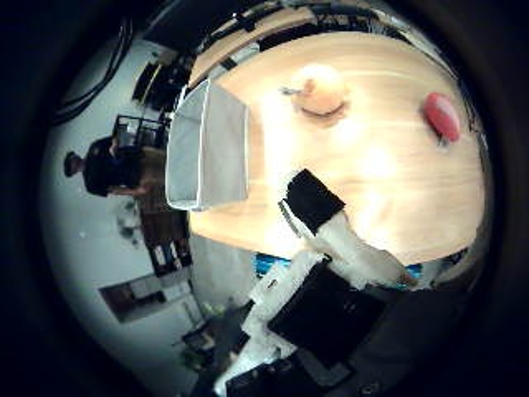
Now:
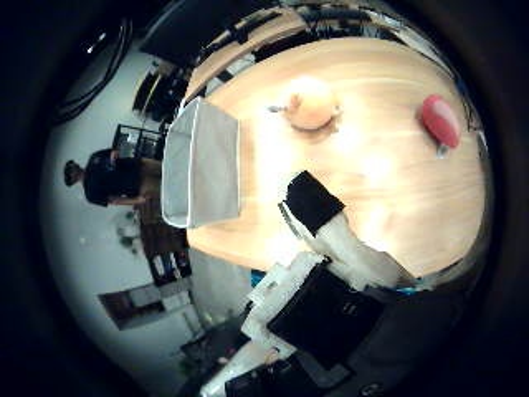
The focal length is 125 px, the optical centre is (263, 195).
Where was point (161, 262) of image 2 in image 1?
[161, 252]
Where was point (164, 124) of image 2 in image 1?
[164, 113]
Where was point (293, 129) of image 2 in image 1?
[303, 114]
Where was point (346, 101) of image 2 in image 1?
[354, 91]
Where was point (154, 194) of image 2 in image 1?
[154, 184]
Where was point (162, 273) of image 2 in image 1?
[163, 263]
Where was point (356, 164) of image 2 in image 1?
[362, 150]
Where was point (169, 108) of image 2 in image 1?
[169, 97]
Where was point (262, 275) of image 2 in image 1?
[267, 259]
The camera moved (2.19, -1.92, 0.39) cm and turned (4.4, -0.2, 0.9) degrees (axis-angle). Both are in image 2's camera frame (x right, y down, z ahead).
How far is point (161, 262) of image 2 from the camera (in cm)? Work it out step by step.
In image 1: (161, 252)
Lens distortion: too large to triangulate
Depth by eye ≈ 158.5 cm
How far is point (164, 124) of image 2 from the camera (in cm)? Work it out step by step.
In image 1: (164, 113)
Lens distortion: too large to triangulate
Depth by eye ≈ 179.1 cm
